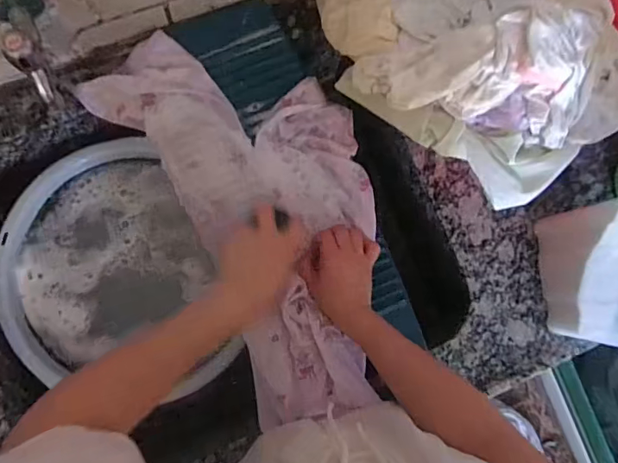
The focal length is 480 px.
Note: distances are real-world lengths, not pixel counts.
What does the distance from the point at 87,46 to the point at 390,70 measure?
0.37 meters

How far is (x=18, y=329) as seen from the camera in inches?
25.31

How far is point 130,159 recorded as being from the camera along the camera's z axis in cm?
69.3

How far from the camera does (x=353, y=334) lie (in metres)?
0.55

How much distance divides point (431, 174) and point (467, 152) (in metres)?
0.14

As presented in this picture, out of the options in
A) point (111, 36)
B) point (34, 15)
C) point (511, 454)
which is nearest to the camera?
point (511, 454)

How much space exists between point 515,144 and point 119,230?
0.53 m

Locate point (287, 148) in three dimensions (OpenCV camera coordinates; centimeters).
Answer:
(-2.7, -10.6, 61.0)

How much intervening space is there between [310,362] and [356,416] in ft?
0.36

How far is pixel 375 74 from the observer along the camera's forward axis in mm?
487

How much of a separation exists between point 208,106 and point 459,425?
455mm

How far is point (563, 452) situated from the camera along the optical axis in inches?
60.15

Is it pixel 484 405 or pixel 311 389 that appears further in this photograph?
pixel 311 389

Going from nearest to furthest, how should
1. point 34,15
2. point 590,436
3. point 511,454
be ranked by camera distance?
point 511,454 < point 34,15 < point 590,436

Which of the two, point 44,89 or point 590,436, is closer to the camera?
point 44,89

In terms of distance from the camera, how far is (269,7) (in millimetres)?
638

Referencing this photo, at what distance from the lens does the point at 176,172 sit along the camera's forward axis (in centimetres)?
60.0

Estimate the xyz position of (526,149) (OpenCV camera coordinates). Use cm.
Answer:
(23.6, -8.9, 52.1)

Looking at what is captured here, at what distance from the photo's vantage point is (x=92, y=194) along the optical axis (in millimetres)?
688

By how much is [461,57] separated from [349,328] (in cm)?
31.3

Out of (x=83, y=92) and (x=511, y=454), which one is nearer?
(x=511, y=454)

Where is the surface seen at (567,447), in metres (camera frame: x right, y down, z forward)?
(0.821, 0.687, 1.524)

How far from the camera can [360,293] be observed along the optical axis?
561mm
